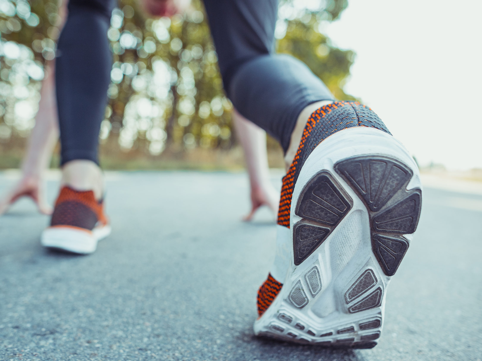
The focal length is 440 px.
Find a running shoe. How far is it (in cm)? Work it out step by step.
Position in the image: (340, 231)
Endpoints: (313, 343), (368, 108)
Size in pixels = sqrt((368 - 313)^2 + (343 - 108)^2) = 241 px
True size ≈ 22.0 cm
Depth = focal length * true size / size in pixels = 440 * 22.0 / 241 = 40.2 cm
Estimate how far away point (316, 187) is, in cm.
38.3
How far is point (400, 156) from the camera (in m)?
0.369
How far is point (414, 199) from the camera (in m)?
0.377
